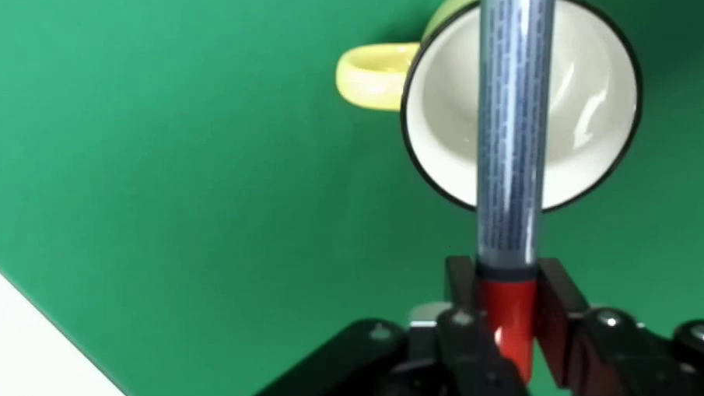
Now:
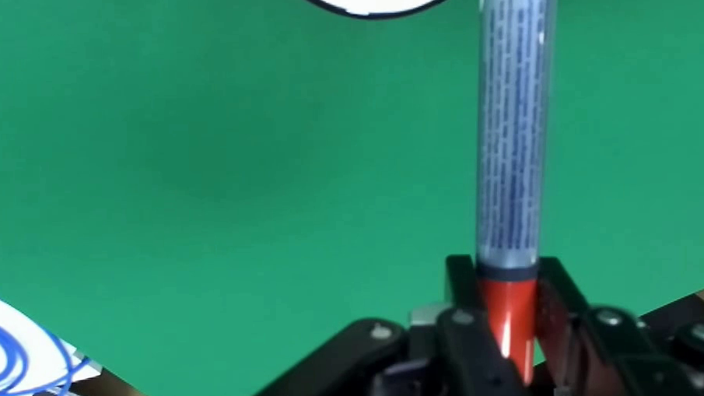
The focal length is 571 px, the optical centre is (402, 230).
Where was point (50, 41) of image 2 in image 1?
[272, 247]
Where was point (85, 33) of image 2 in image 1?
[297, 239]
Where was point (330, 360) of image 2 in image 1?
on the gripper
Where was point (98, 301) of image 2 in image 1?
out of view
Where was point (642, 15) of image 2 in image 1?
out of view
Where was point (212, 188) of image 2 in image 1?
hidden
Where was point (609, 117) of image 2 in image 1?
out of view
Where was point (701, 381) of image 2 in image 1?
on the gripper
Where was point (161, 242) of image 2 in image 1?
out of view
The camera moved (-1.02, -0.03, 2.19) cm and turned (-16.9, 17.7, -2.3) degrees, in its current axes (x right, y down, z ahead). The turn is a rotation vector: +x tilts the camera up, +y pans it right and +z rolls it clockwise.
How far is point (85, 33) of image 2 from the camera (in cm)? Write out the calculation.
Match in image 1: (297, 239)
Lens distortion: small
Corrected for the turn = (297, 239) rotated by (16.9, -17.7, 2.3) degrees = (89, 46)
Parallax in y = 46 - 33 = 13 px
Pixels from centre = 46 - 230 = -184 px
Depth = (focal length × move down - pixels from centre × move ahead) / parallax = (571 × (-0.03) - (-184) × 2.19) / 13 = (-17.13 - (-402.96)) / 13 = 385.83 / 13 = 29.7 cm
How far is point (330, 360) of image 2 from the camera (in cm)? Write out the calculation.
Match in image 1: it moves with the camera, so can't triangulate
Depth by eye ≈ 11.0 cm
